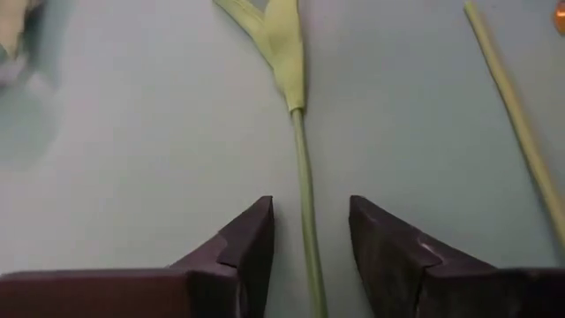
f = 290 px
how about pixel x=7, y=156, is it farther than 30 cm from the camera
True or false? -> False.
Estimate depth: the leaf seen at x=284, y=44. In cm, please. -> 12.9 cm.
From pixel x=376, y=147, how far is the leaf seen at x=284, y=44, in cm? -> 6.3 cm.
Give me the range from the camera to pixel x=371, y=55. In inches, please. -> 5.1 in.
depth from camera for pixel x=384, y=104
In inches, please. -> 4.6 in.
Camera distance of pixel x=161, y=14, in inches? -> 6.2 in.
